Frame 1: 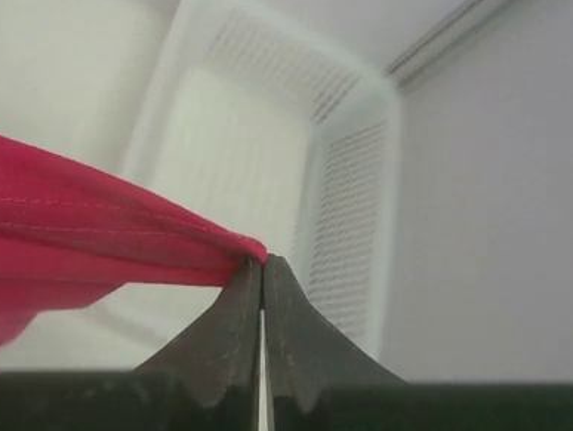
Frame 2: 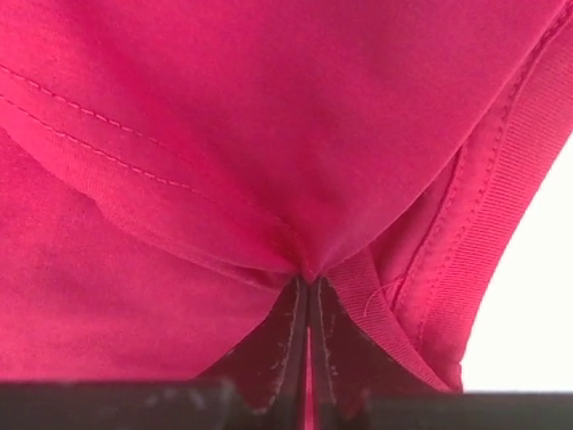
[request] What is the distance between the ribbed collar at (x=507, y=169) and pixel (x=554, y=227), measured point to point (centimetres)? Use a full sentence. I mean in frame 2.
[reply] The ribbed collar at (x=507, y=169) and pixel (x=554, y=227) sit about 2.9 cm from each other.
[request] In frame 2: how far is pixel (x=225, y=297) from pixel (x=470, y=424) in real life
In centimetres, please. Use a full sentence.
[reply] The 3D distance between pixel (x=470, y=424) and pixel (x=225, y=297) comes to 12.2 cm.
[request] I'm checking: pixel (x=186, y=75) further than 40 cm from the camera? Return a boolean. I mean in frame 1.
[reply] True
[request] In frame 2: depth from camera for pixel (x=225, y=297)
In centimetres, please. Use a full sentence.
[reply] Along the camera's viewing axis, pixel (x=225, y=297) is 15.0 cm out.
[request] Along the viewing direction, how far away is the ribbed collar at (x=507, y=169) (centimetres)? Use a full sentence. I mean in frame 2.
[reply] Looking through the camera, the ribbed collar at (x=507, y=169) is about 13.6 cm away.
